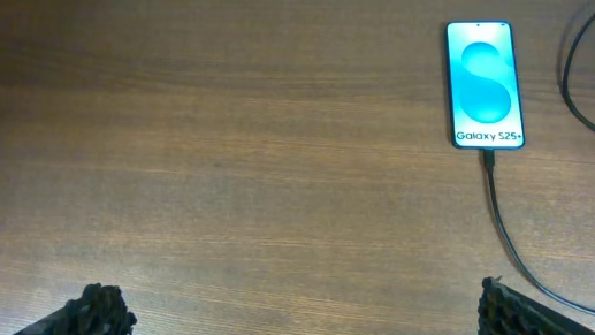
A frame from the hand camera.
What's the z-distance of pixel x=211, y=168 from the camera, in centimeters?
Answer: About 42.0 cm.
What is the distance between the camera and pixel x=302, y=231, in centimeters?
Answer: About 39.3 cm.
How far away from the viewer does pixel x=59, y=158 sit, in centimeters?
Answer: About 43.7 cm.
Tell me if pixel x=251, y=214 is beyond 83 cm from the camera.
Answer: No.
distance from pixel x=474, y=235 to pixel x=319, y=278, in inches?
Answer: About 6.5 in.
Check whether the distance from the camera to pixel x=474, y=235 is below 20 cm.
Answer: No.
